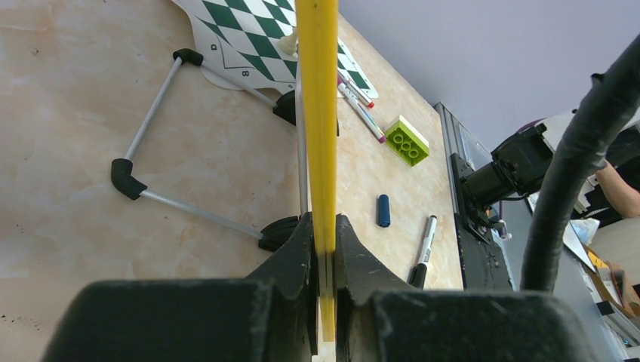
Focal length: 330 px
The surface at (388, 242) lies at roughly 0.339 m from the camera.
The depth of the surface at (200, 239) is 0.202 m.
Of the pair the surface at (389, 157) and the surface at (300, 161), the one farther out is the surface at (389, 157).
